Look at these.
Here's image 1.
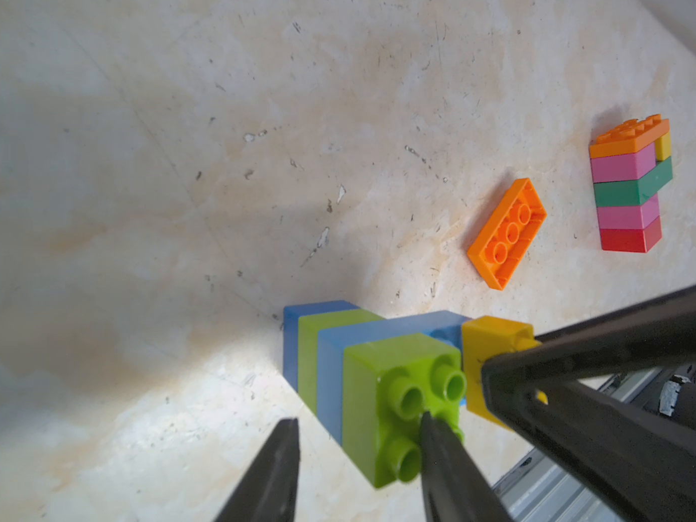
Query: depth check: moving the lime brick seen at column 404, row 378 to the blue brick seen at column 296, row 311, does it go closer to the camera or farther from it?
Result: farther
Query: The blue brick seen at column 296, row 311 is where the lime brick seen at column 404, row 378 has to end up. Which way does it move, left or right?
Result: left
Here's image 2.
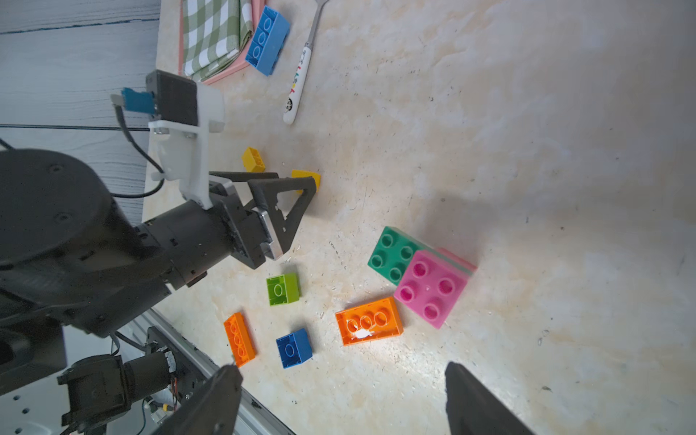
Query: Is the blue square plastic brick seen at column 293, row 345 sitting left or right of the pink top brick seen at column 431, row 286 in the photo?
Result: left
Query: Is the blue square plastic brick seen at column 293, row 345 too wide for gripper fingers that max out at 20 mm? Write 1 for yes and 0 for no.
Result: 1
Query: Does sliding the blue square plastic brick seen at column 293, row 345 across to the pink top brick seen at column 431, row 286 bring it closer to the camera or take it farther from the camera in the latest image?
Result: closer
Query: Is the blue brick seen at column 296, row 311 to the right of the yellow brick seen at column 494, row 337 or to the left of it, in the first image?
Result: left
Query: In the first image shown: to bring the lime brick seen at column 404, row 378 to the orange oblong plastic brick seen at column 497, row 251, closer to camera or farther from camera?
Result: farther
